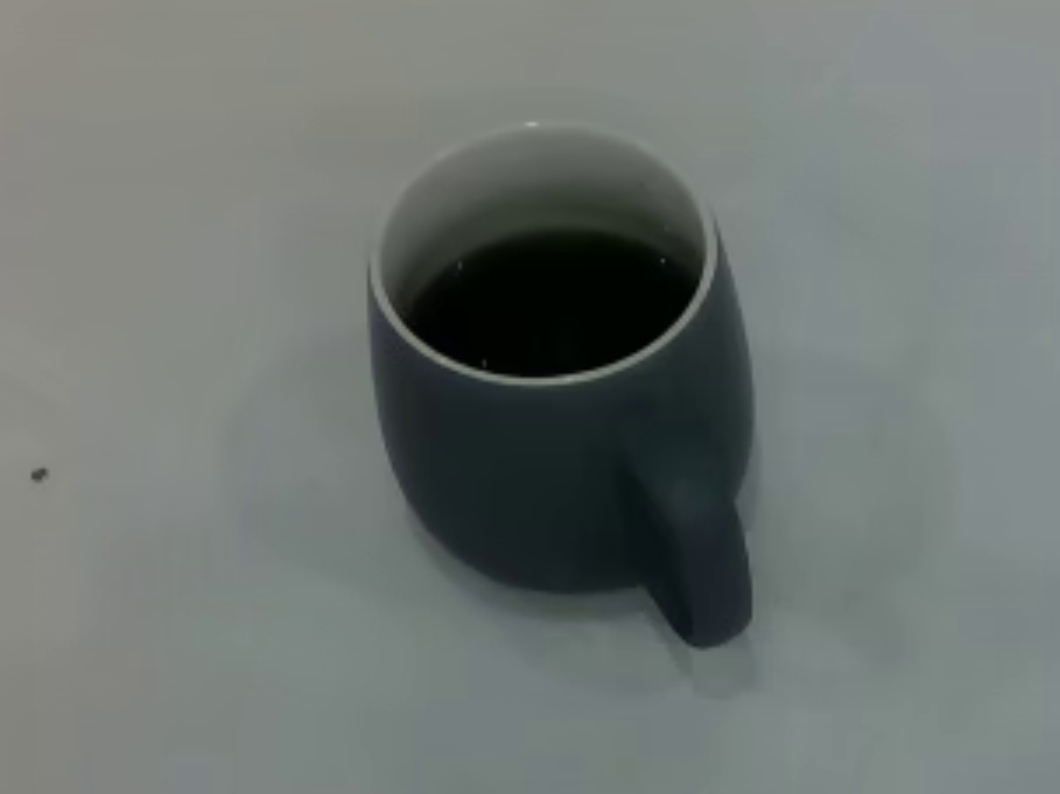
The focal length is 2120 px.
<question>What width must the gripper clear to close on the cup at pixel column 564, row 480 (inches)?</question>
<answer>3.6in</answer>
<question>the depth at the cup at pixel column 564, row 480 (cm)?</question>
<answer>49.9cm</answer>
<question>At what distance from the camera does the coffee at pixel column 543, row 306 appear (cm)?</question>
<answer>55.0cm</answer>
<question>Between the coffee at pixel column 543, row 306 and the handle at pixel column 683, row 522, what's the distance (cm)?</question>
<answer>9.6cm</answer>
